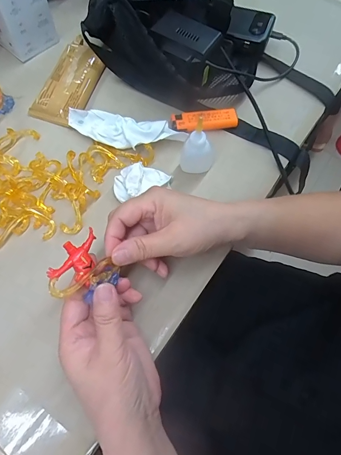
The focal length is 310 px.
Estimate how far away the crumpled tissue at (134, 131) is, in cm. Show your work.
Edge pixels: (68, 122), (184, 140)
Physical size ≈ 13.7 cm
Size in the image = √((184 - 68)² + (140 - 122)²) = 117 px
Distance = focal length × physical size / size in the image = 310 × 13.7 / 117 = 36.3 cm
